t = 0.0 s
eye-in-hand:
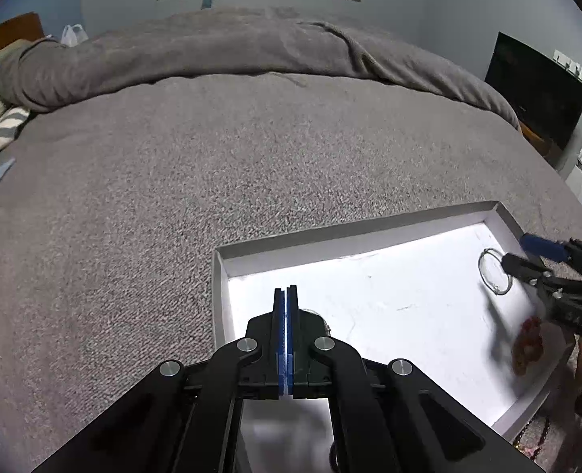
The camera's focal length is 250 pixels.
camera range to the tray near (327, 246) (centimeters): 18
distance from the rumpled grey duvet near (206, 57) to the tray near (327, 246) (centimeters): 52
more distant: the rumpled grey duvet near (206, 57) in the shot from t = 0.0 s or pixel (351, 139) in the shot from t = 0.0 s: rumpled grey duvet near (206, 57) in the shot from t = 0.0 s
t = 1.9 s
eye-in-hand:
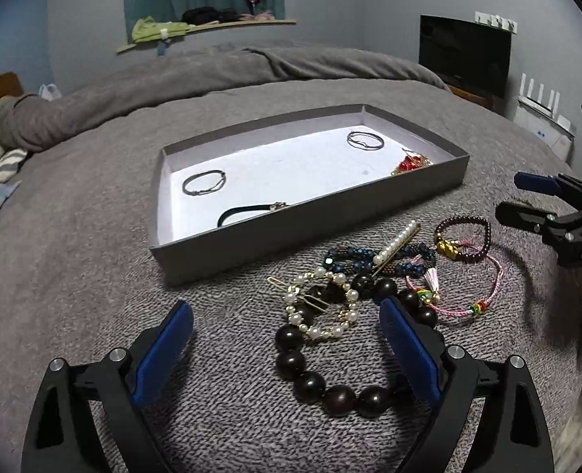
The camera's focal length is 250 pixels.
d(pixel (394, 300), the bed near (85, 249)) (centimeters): 26
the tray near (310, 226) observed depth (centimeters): 16
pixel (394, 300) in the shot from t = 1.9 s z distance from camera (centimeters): 10
